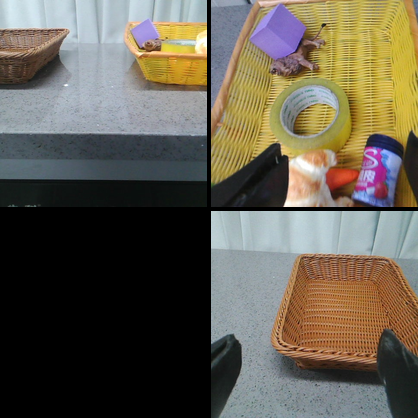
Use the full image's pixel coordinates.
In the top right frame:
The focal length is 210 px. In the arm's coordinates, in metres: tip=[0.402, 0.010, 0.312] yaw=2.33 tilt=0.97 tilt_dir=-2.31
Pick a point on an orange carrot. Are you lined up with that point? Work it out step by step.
Orange carrot: at (342, 176)
Spot straight below the gripper: (361, 201)
Error right in the picture ≈ -0.023 m
Error up in the picture ≈ 0.032 m
Picture right, in the arm's axes = (cos(yaw), sin(yaw)) = (cos(2.33), sin(2.33)) = (-0.688, 0.725)
Picture up, in the arm's axes = (-sin(yaw), cos(yaw)) = (-0.725, -0.688)
Move = error right * picture right + error up * picture up = -0.023 * (-0.688, 0.725) + 0.032 * (-0.725, -0.688) = (-0.007, -0.039) m
Goal = tip + move = (0.402, 0.010) + (-0.007, -0.039) = (0.395, -0.029) m
Length of the move = sqrt((-0.007)^2 + (-0.039)^2) = 0.040 m
Lined up (within 0.02 m)? 0.040 >= 0.02, so no
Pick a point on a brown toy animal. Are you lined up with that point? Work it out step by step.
Brown toy animal: at (294, 63)
Spot straight below the gripper: (361, 201)
Error right in the picture ≈ -0.096 m
Error up in the picture ≈ 0.211 m
Picture right, in the arm's axes = (cos(yaw), sin(yaw)) = (cos(2.33), sin(2.33)) = (-0.688, 0.725)
Picture up, in the arm's axes = (-sin(yaw), cos(yaw)) = (-0.725, -0.688)
Move = error right * picture right + error up * picture up = -0.096 * (-0.688, 0.725) + 0.211 * (-0.725, -0.688) = (-0.087, -0.215) m
Goal = tip + move = (0.402, 0.010) + (-0.087, -0.215) = (0.315, -0.205) m
Length of the move = sqrt((-0.087)^2 + (-0.215)^2) = 0.232 m
Lined up (within 0.02 m)? 0.232 >= 0.02, so no
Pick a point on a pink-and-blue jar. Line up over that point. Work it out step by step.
Pink-and-blue jar: at (380, 172)
Spot straight below the gripper: (361, 201)
Error right in the picture ≈ 0.023 m
Error up in the picture ≈ 0.027 m
Picture right, in the arm's axes = (cos(yaw), sin(yaw)) = (cos(2.33), sin(2.33)) = (-0.688, 0.725)
Picture up, in the arm's axes = (-sin(yaw), cos(yaw)) = (-0.725, -0.688)
Move = error right * picture right + error up * picture up = 0.023 * (-0.688, 0.725) + 0.027 * (-0.725, -0.688) = (-0.035, -0.002) m
Goal = tip + move = (0.402, 0.010) + (-0.035, -0.002) = (0.367, 0.008) m
Length of the move = sqrt((-0.035)^2 + (-0.002)^2) = 0.035 m
Lined up to begin with (within 0.02 m)? 0.035 >= 0.02, so no
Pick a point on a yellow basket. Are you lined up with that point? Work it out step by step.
Yellow basket: at (385, 56)
Spot straight below the gripper: (361, 201)
Error right in the picture ≈ 0.057 m
Error up in the picture ≈ 0.236 m
Picture right, in the arm's axes = (cos(yaw), sin(yaw)) = (cos(2.33), sin(2.33)) = (-0.688, 0.725)
Picture up, in the arm's axes = (-sin(yaw), cos(yaw)) = (-0.725, -0.688)
Move = error right * picture right + error up * picture up = 0.057 * (-0.688, 0.725) + 0.236 * (-0.725, -0.688) = (-0.210, -0.121) m
Goal = tip + move = (0.402, 0.010) + (-0.210, -0.121) = (0.192, -0.111) m
Length of the move = sqrt((-0.210)^2 + (-0.121)^2) = 0.242 m
Lined up (within 0.02 m)? 0.242 >= 0.02, so no
